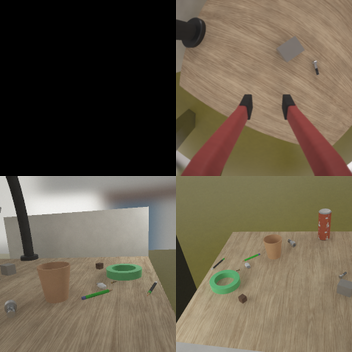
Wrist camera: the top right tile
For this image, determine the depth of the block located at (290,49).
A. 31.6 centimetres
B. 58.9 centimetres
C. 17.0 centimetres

C

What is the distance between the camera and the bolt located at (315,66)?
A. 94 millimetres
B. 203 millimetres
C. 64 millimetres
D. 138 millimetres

B

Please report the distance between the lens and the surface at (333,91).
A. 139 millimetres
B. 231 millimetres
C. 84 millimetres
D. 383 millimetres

B

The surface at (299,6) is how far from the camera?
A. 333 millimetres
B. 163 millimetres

B

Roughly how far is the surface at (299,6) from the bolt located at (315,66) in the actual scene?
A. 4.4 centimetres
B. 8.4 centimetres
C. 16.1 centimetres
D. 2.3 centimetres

C

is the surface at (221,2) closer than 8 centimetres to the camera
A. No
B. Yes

A

